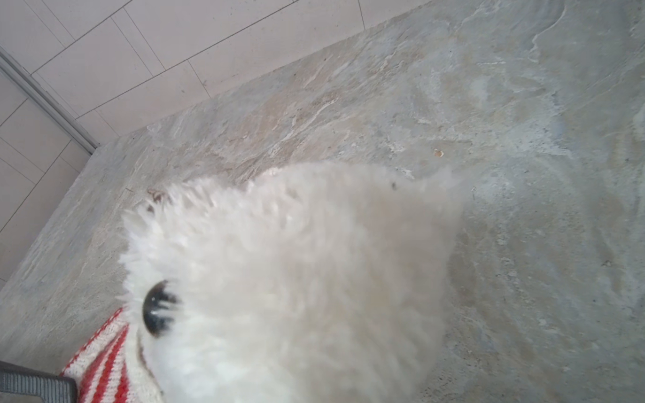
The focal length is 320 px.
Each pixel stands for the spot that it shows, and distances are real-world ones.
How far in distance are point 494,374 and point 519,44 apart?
329 millimetres

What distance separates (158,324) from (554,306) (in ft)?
0.80

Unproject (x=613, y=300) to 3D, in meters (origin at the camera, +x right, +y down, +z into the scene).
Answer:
(0.169, 0.057, 0.220)

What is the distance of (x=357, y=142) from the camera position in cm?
39.3

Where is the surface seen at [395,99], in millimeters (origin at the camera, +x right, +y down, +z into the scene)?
(81, -112, 418)

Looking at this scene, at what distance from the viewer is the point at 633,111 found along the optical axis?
0.987 feet

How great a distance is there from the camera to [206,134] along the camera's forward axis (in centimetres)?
55.4

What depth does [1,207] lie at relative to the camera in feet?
1.91

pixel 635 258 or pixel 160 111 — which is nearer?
pixel 635 258

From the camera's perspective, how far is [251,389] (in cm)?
6.1

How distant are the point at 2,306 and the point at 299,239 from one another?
710 mm

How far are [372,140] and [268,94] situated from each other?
249mm

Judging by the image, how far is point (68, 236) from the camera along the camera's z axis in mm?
526

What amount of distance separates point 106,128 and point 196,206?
0.86 m

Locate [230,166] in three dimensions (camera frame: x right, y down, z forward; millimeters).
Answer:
(-140, -46, 463)

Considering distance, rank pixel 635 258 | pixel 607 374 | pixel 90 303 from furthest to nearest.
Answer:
pixel 90 303
pixel 635 258
pixel 607 374

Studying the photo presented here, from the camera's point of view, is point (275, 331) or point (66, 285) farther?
point (66, 285)

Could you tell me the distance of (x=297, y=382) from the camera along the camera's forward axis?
6.2 centimetres

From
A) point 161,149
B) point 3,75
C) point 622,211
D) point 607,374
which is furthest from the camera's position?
point 3,75

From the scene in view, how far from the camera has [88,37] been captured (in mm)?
602

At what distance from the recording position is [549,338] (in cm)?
21.5

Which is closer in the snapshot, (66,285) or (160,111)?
(66,285)

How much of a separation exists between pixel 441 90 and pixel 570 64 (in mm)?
104
